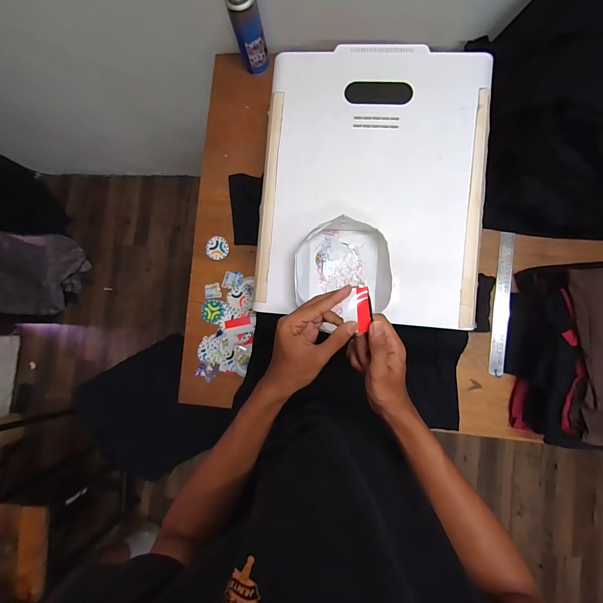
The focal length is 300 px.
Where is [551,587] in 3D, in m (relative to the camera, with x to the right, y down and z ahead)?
(1.107, 1.267, 1.326)

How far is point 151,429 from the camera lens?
1493mm

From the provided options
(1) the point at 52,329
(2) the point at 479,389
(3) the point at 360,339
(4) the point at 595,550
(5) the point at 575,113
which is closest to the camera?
(3) the point at 360,339

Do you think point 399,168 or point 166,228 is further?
point 166,228

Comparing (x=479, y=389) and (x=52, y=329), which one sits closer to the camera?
(x=479, y=389)

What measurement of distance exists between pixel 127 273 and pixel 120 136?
755 millimetres

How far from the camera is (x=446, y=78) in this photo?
54.3 cm

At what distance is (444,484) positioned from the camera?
36.6 centimetres

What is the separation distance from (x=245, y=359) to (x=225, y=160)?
0.50m

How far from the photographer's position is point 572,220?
1.946 ft

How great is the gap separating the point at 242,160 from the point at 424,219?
1.575 feet

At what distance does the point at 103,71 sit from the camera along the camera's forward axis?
1425 mm

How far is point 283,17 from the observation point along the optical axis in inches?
24.94

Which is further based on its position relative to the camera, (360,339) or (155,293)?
(155,293)

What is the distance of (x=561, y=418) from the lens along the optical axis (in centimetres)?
56.2

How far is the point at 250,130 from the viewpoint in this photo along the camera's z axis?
30.40 inches

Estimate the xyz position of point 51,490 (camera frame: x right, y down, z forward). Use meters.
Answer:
(-1.016, 0.768, 1.216)

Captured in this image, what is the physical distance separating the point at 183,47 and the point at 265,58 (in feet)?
3.48

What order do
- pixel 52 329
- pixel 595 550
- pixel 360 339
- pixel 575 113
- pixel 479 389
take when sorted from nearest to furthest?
1. pixel 360 339
2. pixel 575 113
3. pixel 479 389
4. pixel 595 550
5. pixel 52 329

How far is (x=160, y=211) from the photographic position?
1.66 metres

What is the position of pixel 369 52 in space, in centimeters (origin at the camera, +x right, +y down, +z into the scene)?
(12.8, -47.1, 56.6)

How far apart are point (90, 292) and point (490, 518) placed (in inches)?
75.43

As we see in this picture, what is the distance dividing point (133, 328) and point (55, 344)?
43.6cm
